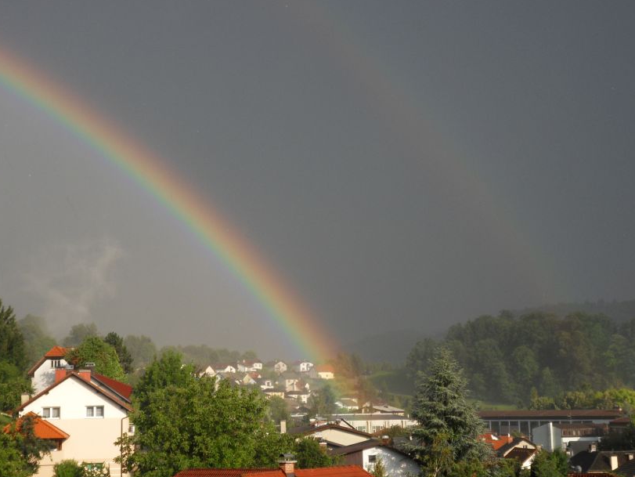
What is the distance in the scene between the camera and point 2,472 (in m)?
35.3

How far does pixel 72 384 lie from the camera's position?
67.9m

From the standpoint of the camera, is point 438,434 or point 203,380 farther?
point 438,434

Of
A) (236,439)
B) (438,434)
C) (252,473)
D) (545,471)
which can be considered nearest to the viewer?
(545,471)

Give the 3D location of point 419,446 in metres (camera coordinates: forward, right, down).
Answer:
(53.39, 6.22, 12.73)

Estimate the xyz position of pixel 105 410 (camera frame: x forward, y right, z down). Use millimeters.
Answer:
(67974, -16496, 13342)

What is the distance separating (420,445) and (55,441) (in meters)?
27.8

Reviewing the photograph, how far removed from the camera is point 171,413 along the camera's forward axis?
4315 centimetres

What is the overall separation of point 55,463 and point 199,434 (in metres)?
27.1

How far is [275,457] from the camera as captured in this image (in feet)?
139

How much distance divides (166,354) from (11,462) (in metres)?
43.4

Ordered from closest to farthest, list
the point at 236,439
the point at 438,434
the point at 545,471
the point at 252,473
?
the point at 545,471 → the point at 252,473 → the point at 236,439 → the point at 438,434

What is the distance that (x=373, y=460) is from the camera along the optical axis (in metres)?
53.3

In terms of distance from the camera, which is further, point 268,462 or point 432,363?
point 432,363

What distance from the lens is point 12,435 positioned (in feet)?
165

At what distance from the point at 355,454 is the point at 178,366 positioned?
87.3ft

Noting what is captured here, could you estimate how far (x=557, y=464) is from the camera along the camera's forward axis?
23001mm

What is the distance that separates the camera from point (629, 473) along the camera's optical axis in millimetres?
60294

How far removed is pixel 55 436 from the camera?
63.4 meters

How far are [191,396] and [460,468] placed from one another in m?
15.5

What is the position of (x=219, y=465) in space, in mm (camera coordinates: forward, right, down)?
(39408, -4414, 10249)

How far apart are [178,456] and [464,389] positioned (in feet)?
74.3

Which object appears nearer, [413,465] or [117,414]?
[413,465]
